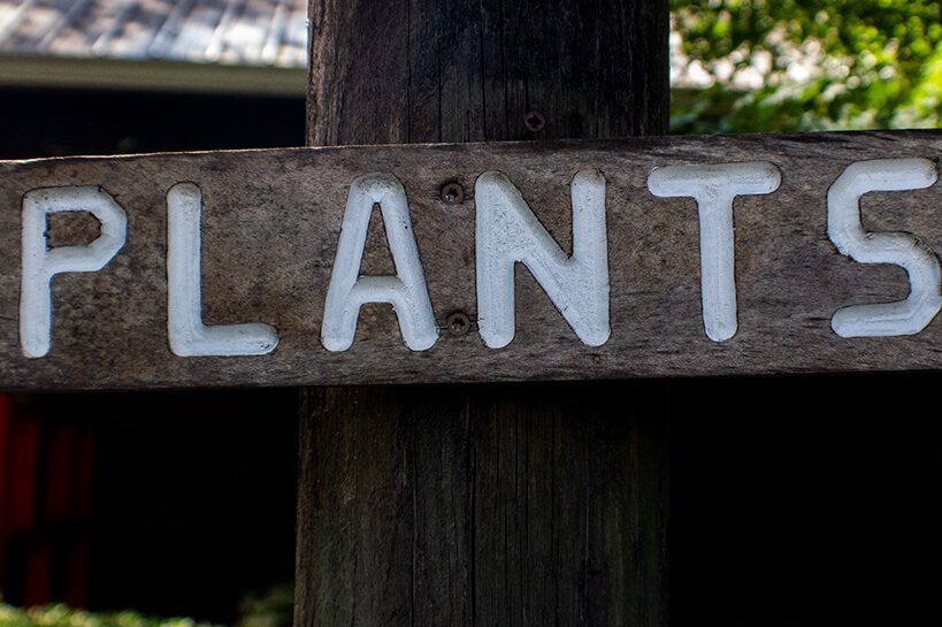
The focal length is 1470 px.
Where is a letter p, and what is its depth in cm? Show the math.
Position in the image: (61, 254)
Opposite edges: (23, 353), (91, 186)
Size in pixels = √((91 - 23)² + (353 - 186)²) = 180 px
True size ≈ 7.0 cm
Distance from the camera = focal length × true size / size in pixels = 1470 × 7.0 / 180 = 57.2 cm
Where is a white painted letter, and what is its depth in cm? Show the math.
Position in the image: (717, 229)
Opposite edges: (714, 167), (719, 339)
Size in pixels = √((719 - 714)² + (339 - 167)²) = 172 px
True size ≈ 6.5 cm
Distance from the camera = focal length × true size / size in pixels = 1470 × 6.5 / 172 = 55.6 cm
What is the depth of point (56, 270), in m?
0.570
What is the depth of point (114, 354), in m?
0.567
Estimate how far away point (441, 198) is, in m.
0.561
